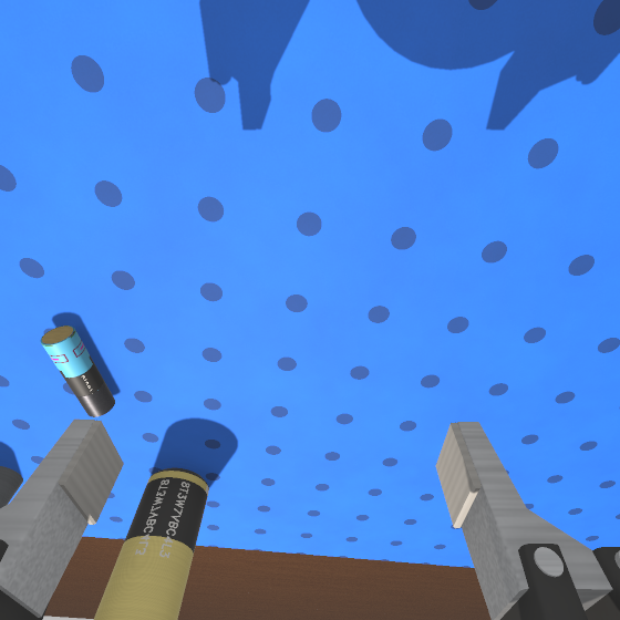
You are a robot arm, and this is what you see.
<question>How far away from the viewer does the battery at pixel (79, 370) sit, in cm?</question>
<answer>Estimated at 22.2 centimeters.</answer>
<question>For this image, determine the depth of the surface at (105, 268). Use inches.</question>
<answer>7.8 inches.</answer>
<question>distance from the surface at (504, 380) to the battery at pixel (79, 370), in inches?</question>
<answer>About 10.8 inches, straight-line.</answer>
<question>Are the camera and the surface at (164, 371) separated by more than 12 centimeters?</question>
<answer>Yes</answer>
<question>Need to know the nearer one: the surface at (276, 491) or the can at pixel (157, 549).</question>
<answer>It looks like the can at pixel (157, 549) is nearer.</answer>
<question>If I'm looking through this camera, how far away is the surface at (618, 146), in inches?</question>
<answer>Close to 6.3 inches.</answer>
